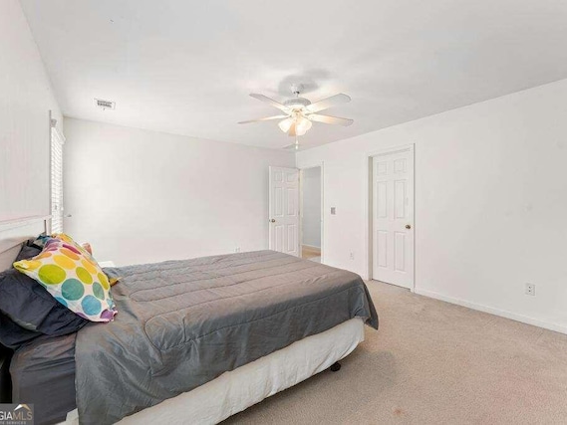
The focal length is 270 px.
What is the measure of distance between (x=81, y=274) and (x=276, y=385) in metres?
1.28

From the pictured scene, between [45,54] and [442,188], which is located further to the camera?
[442,188]

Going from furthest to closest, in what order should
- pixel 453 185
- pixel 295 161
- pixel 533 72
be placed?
pixel 295 161
pixel 453 185
pixel 533 72

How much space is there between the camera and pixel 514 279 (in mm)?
2792

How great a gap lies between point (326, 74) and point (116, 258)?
3.65 m

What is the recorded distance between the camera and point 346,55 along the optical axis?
81.5 inches

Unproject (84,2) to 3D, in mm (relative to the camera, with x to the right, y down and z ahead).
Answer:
(-1161, -1228, 1584)

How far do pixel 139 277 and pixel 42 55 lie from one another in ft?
6.13

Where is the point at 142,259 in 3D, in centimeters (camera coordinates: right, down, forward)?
(-210, 70, 405)

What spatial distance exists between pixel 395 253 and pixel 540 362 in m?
2.05

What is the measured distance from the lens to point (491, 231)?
9.67 ft

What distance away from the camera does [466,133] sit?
3127mm

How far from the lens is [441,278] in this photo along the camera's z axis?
339 centimetres

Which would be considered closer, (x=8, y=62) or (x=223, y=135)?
(x=8, y=62)

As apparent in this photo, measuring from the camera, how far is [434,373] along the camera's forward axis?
1.97 metres

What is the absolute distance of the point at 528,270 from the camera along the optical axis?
270 centimetres

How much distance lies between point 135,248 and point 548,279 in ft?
16.4

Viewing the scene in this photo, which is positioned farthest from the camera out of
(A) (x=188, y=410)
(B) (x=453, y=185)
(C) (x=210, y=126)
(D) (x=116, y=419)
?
(C) (x=210, y=126)

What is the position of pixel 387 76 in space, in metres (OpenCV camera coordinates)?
(0.94, -1.24, 2.40)

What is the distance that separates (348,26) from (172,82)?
1.66 metres

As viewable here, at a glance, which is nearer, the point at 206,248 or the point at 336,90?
the point at 336,90

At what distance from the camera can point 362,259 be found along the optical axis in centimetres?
439

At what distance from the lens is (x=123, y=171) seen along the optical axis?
387cm
